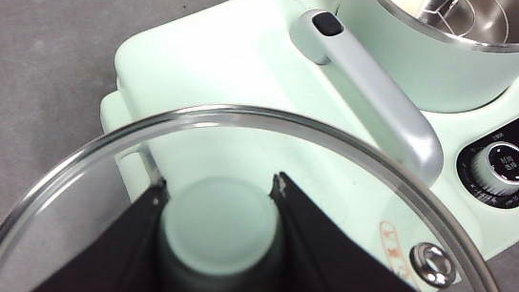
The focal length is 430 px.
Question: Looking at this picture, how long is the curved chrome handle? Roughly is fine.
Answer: 137 millimeters

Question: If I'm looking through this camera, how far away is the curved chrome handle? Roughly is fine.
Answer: 259 millimeters

